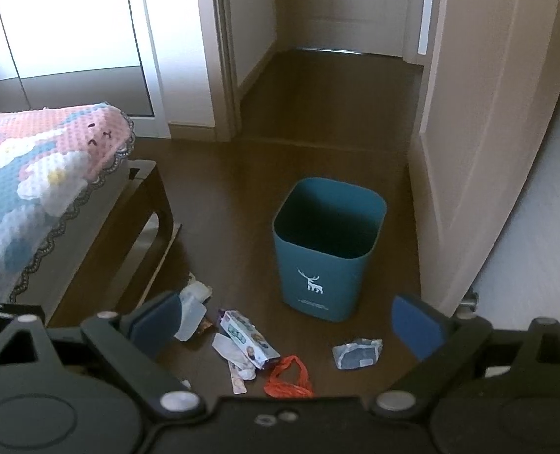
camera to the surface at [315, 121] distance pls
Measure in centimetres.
Roughly 160.5 centimetres.
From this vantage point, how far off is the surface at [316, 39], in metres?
Its depth is about 2.208 metres.
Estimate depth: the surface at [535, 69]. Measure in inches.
Its depth is about 14.6 inches.
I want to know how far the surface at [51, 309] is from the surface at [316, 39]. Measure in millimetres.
Looks like 2230 millimetres.
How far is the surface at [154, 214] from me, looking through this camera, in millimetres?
1093 millimetres from the camera.
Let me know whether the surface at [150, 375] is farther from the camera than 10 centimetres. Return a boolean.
false
